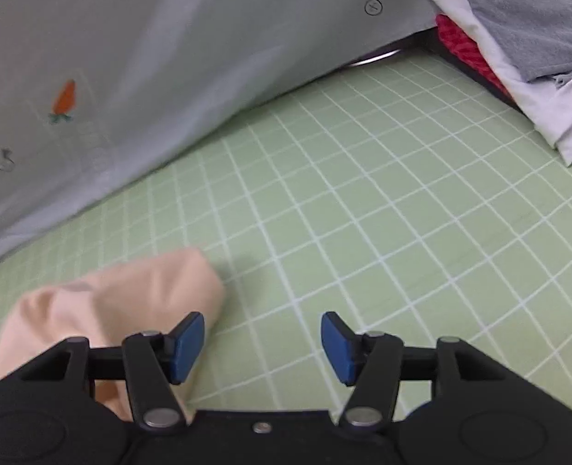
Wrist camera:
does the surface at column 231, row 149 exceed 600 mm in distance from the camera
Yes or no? no
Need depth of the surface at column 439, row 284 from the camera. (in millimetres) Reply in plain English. Depth: 244 mm.
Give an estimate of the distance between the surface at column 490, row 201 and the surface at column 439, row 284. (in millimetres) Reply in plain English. It's about 102 mm.
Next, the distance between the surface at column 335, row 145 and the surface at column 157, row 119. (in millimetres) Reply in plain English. Best guess: 236 mm.
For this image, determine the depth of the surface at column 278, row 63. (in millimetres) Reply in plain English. 408 mm from the camera.
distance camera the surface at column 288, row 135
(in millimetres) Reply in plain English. The depth is 414 mm.
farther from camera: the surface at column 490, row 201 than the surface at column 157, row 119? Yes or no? no
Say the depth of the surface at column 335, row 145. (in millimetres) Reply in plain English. About 379 mm.
